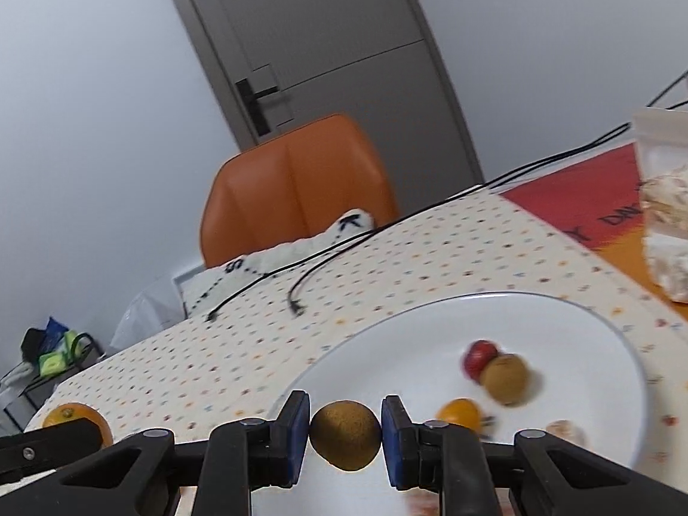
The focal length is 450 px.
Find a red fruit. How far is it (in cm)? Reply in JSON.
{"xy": [483, 350], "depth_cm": 25.3}
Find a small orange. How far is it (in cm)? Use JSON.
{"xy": [463, 412], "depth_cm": 21.9}
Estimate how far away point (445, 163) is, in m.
1.786
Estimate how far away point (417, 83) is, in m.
1.643
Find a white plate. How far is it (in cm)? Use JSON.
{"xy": [589, 380], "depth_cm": 20.5}
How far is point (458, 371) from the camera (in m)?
0.276
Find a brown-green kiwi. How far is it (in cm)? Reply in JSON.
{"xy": [343, 429], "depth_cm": 11.8}
